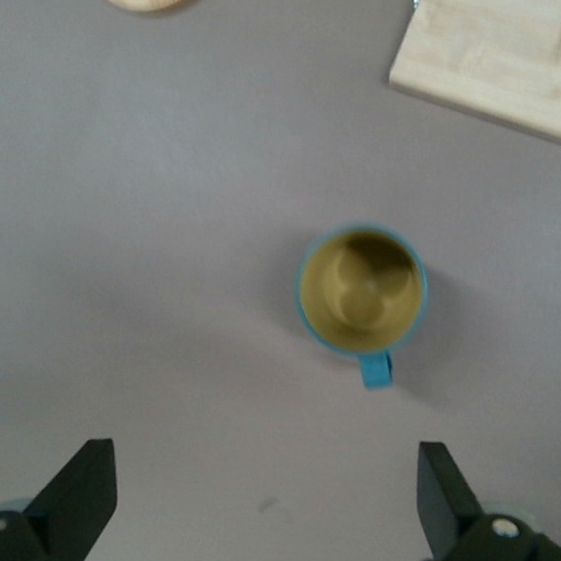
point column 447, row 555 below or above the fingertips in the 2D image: below
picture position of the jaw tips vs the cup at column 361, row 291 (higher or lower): lower
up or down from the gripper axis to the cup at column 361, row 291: up
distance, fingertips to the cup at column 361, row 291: 0.26 meters
